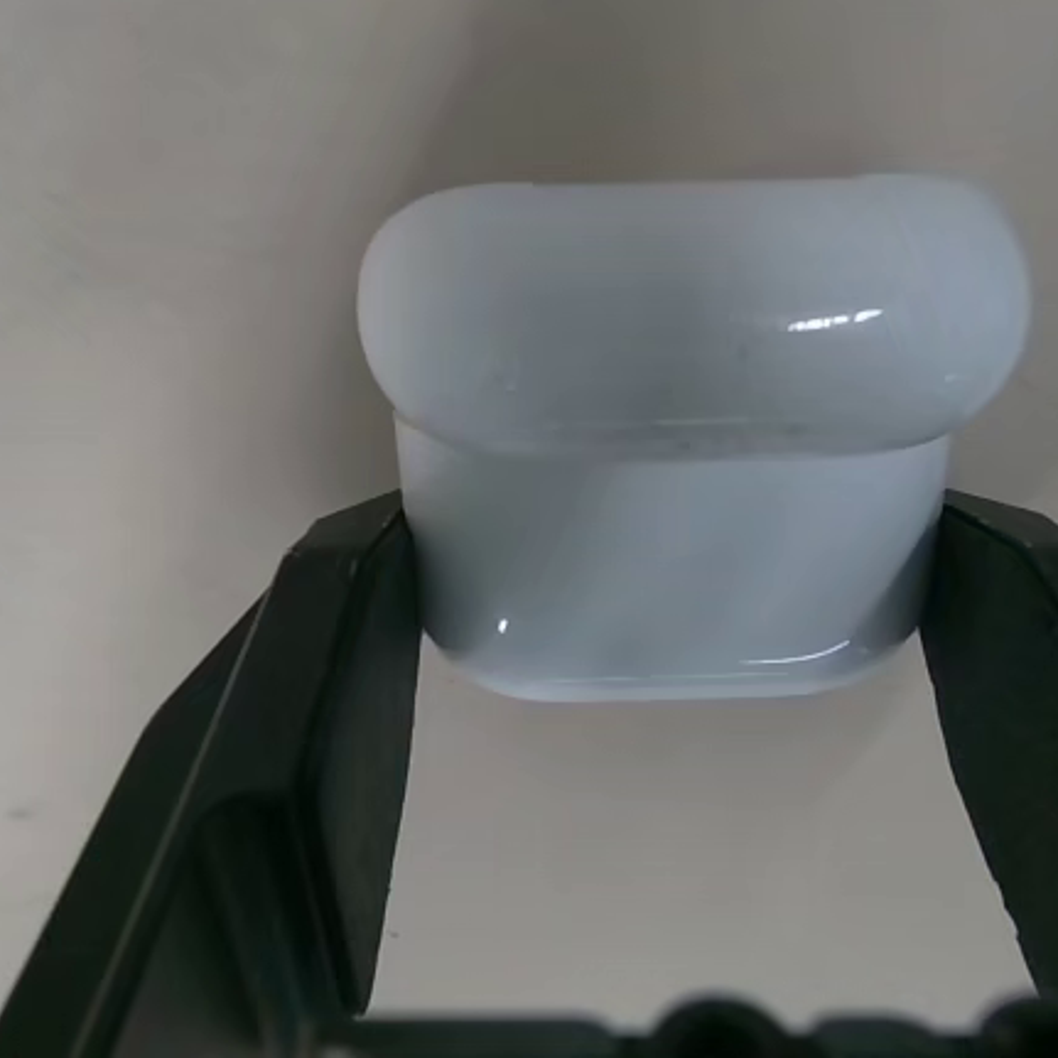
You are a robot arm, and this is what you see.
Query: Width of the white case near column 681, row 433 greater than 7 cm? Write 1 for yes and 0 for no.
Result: 0
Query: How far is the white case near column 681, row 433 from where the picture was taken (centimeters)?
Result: approximately 7.4 cm
